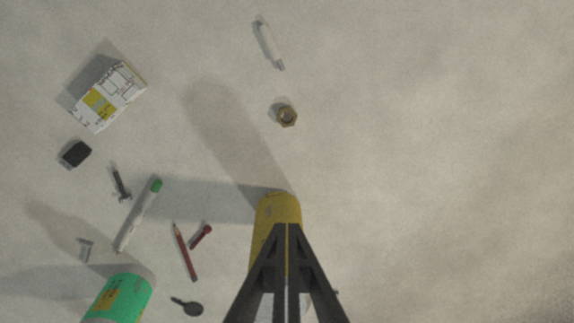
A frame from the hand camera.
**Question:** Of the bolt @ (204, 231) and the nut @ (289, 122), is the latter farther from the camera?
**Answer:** No

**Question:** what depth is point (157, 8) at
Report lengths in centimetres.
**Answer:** 25.6 centimetres

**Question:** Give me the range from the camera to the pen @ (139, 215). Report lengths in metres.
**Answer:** 0.335 metres

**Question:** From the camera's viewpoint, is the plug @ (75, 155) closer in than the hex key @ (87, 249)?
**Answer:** Yes

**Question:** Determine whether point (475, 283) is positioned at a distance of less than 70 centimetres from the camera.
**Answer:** Yes

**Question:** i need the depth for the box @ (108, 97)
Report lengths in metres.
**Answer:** 0.265 metres

